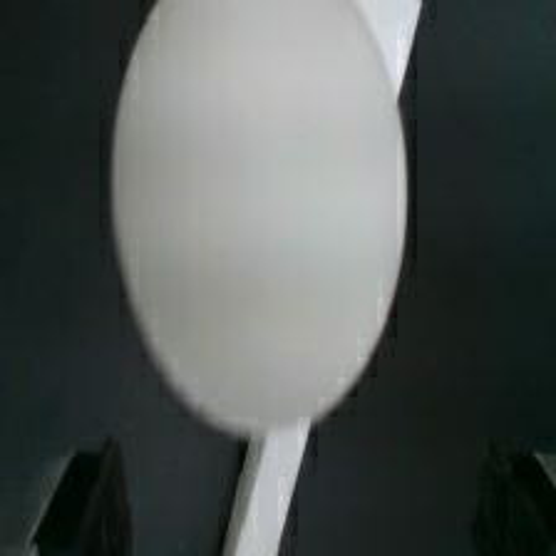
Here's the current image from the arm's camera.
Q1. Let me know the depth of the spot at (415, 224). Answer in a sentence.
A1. Along the camera's viewing axis, the spot at (415, 224) is 0.219 m out.

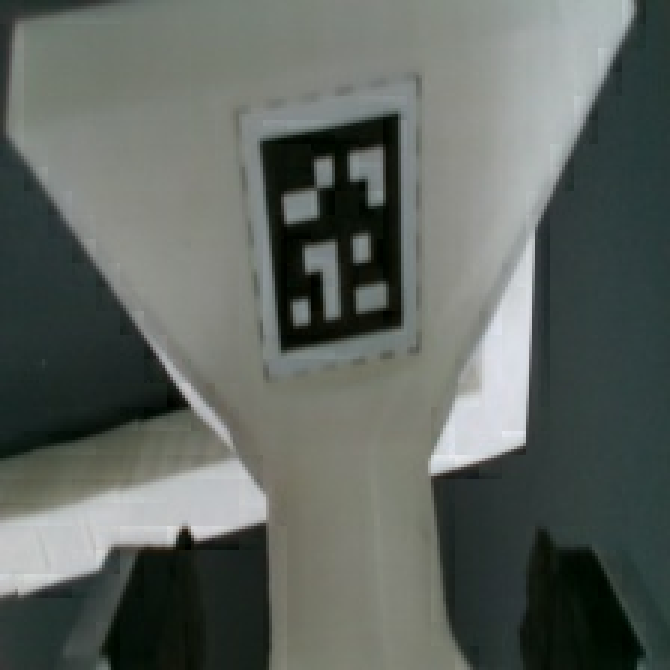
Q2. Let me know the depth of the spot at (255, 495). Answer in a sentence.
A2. Along the camera's viewing axis, the spot at (255, 495) is 0.200 m out.

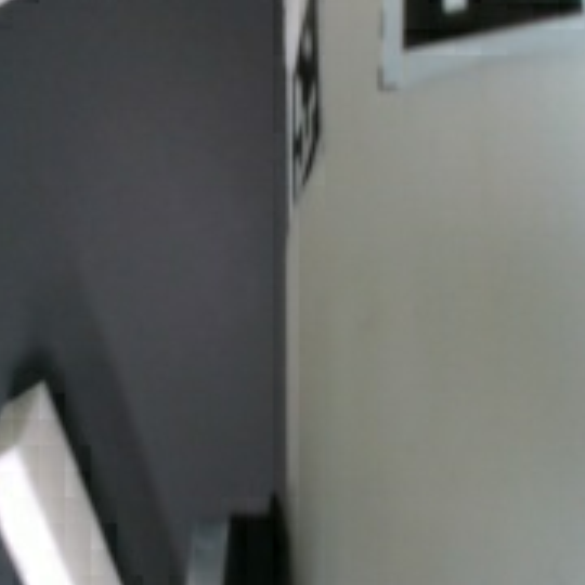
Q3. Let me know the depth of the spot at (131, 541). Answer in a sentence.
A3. Along the camera's viewing axis, the spot at (131, 541) is 0.265 m out.

